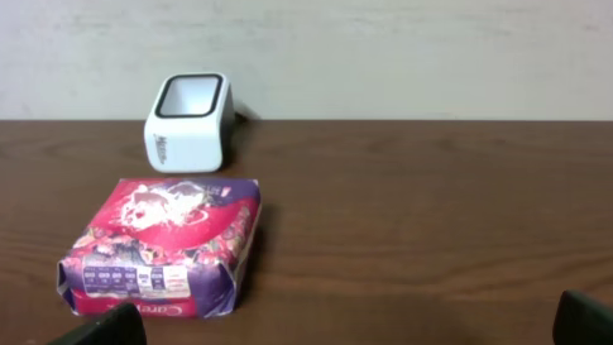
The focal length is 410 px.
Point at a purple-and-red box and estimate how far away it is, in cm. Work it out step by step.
Pixel: (157, 255)
Edge pixels: (74, 244), (248, 249)
Size in the image = √((248 − 74)² + (249 − 244)²) = 174 px
Physical size ≈ 12.2 cm
Depth = focal length × physical size ÷ size in the image = 410 × 12.2 ÷ 174 = 28.7 cm
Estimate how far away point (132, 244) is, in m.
0.29
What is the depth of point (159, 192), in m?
0.33
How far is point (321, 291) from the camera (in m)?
0.32
